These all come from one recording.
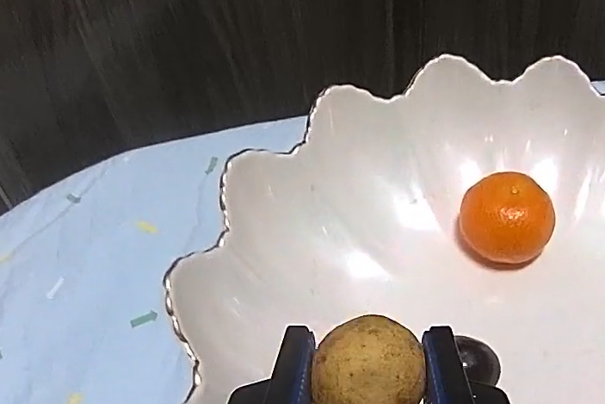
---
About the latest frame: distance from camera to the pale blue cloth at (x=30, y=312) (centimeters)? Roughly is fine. Along the camera's viewing axis, the pale blue cloth at (x=30, y=312) is 24 centimeters out.
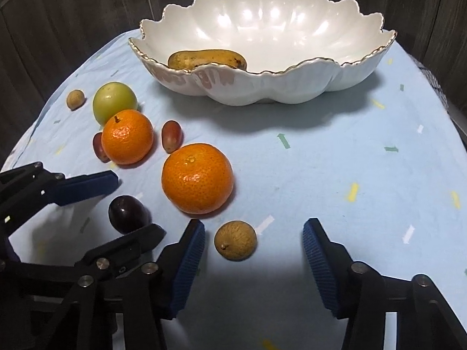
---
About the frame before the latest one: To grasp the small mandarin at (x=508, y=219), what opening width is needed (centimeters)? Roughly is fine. The span of the small mandarin at (x=508, y=219) from edge to edge is 5 centimeters.
